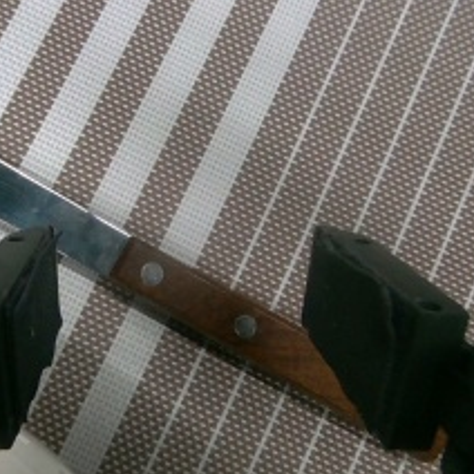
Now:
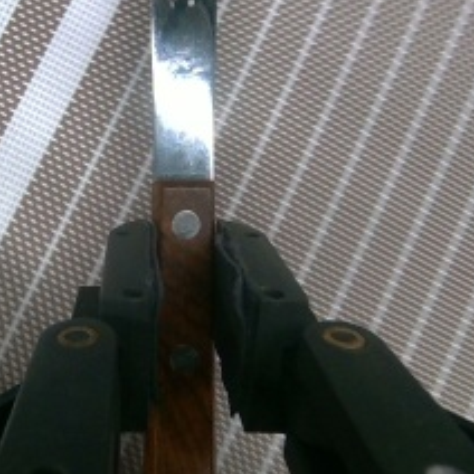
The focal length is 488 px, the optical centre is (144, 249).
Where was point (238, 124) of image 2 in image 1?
hidden
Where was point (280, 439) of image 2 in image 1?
out of view
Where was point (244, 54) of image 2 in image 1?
[360, 206]
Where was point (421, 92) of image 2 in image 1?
out of view
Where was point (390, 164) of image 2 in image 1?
out of view
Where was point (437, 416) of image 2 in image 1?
on the gripper
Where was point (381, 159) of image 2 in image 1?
out of view
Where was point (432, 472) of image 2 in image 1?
on the gripper
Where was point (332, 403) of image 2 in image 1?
on the gripper
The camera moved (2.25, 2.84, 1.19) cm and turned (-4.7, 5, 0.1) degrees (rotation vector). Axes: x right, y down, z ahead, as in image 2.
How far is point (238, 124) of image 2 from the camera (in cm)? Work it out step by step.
Same point in image 1: hidden, so can't triangulate
Estimated depth ≈ 13.1 cm
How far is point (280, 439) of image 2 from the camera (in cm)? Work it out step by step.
Same point in image 1: out of view, so can't triangulate
Estimated depth ≈ 13.4 cm
